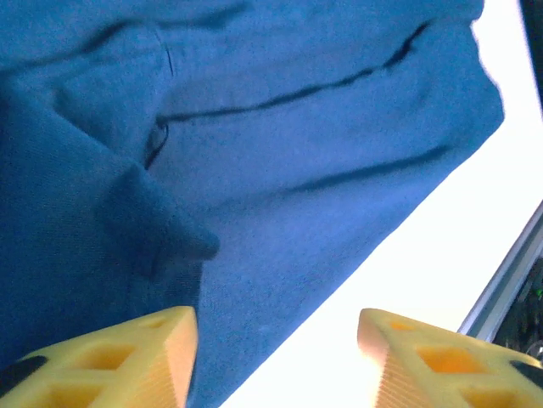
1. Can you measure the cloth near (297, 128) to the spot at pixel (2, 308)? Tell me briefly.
I'd say 15.2 centimeters.
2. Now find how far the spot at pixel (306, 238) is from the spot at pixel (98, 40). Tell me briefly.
Around 13.3 centimeters.
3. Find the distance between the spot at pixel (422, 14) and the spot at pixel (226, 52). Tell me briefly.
I'd say 22.7 centimeters.
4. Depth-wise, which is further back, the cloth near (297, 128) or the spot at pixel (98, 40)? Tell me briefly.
The cloth near (297, 128) lies farther out.
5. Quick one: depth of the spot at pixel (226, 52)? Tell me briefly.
Estimated at 16.3 centimeters.
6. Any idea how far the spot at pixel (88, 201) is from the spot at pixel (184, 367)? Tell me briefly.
I get 5.8 centimeters.
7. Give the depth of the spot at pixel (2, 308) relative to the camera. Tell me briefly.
It's 9.3 centimeters away.
